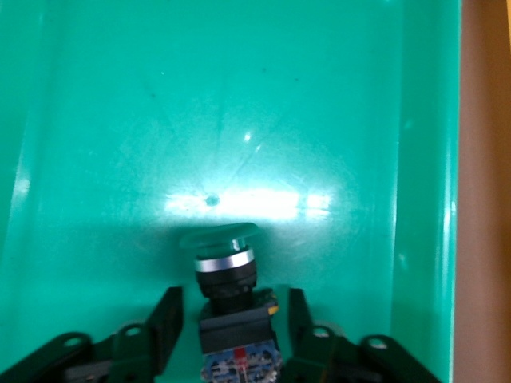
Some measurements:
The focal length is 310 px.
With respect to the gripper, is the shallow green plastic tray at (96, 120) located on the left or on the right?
It's left for the shallow green plastic tray at (96, 120).
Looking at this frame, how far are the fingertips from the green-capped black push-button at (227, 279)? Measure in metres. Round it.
Estimated at 0.03 metres.
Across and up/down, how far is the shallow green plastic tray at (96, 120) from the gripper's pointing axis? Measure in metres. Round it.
Aligning the claw with the shallow green plastic tray at (96, 120) in the tool frame takes 0.08 metres to the left and 0.10 metres up.
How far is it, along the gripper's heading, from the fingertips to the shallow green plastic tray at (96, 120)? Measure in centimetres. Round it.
About 2 centimetres, forward only.
